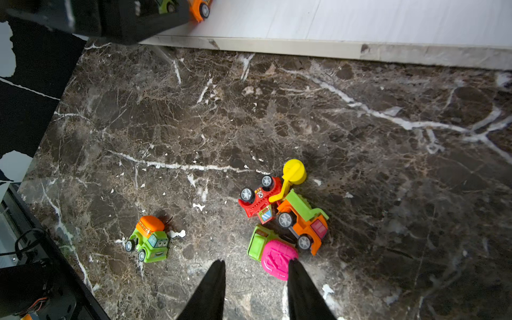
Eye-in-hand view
| left or right the lone car at (149, 239) | Left |
| the lone car at (149, 239) distance along gripper axis | 8.8 cm |
